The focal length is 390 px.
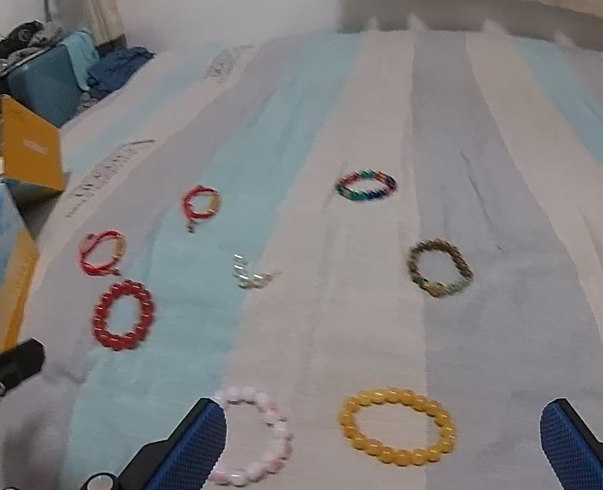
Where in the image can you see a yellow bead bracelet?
(397, 427)

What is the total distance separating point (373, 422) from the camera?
0.745 ft

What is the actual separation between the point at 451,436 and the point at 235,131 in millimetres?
579

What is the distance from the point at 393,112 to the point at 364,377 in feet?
1.640

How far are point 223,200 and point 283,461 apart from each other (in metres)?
0.316

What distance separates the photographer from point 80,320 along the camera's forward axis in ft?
1.128

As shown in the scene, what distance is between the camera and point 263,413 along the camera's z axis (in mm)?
244

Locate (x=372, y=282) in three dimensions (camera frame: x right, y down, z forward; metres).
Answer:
(0.059, 0.031, 0.318)

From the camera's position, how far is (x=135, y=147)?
695 millimetres

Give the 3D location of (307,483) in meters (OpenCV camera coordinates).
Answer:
(-0.002, 0.141, 0.203)

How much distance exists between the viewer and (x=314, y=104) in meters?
0.694

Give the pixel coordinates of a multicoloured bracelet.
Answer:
[366, 185]

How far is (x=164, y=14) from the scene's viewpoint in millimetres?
1188

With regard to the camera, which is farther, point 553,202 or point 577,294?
point 553,202

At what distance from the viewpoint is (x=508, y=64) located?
813 millimetres

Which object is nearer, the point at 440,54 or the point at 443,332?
the point at 443,332

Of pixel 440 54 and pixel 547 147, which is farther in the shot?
pixel 440 54

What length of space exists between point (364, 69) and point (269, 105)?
26.2cm

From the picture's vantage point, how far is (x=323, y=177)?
1.544 ft

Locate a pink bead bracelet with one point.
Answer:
[254, 436]
